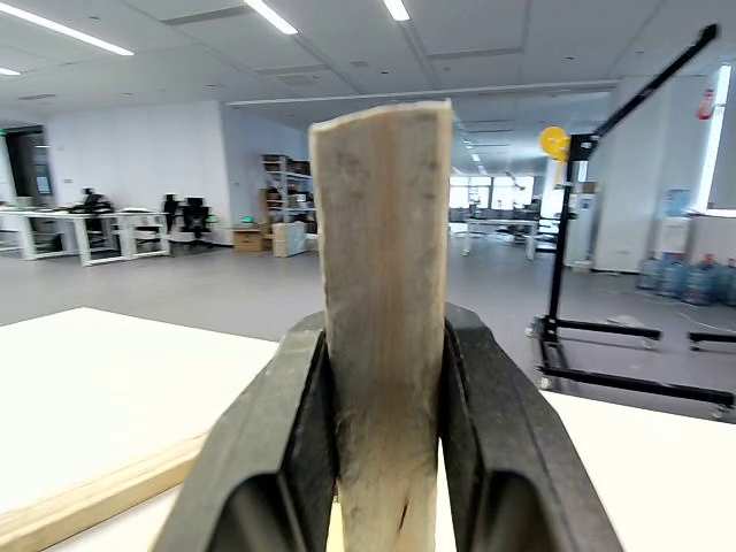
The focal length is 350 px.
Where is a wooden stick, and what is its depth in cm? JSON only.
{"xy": [380, 160], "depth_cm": 6.1}
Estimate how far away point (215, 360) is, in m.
0.530
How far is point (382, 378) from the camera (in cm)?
7.1
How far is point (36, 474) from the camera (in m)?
0.302
